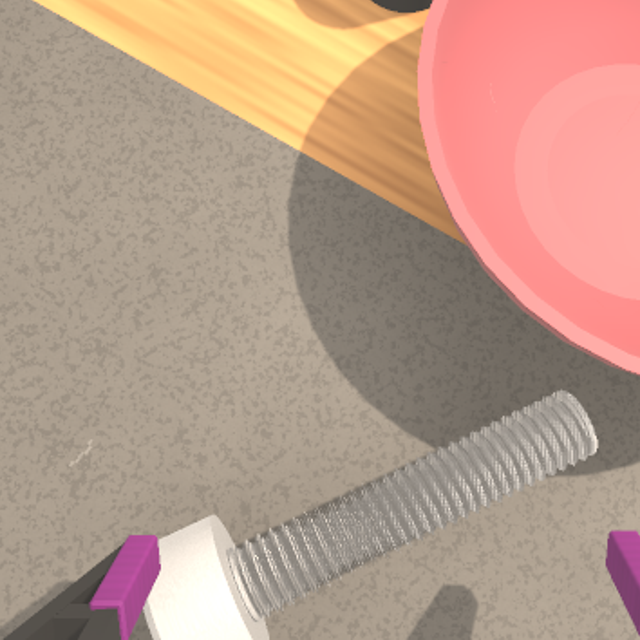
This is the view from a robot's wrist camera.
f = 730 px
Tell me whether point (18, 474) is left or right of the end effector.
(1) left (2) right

1

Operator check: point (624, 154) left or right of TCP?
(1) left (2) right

2

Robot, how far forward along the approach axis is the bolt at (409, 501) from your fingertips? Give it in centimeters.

1.7 centimeters

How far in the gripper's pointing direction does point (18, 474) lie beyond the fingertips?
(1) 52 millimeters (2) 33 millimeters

2

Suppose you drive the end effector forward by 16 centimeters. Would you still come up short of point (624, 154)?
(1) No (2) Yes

1

